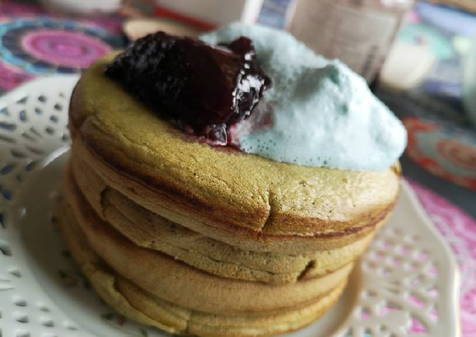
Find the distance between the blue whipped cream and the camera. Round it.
0.25 m
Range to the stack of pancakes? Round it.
0.23 m
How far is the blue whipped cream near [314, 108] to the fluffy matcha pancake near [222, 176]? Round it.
0.04 m
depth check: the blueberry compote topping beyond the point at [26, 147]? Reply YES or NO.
NO
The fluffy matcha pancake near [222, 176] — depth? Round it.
0.23 m
